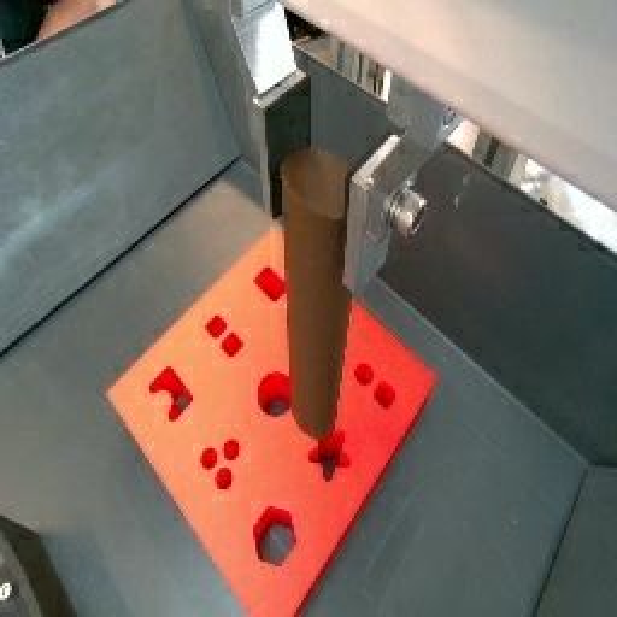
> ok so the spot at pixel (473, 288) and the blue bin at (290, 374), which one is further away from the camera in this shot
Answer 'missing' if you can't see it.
missing
> which of the spot at pixel (586, 565) and the peg at (314, 338) does the camera see from farther away
Answer 'missing' if you can't see it.
the spot at pixel (586, 565)
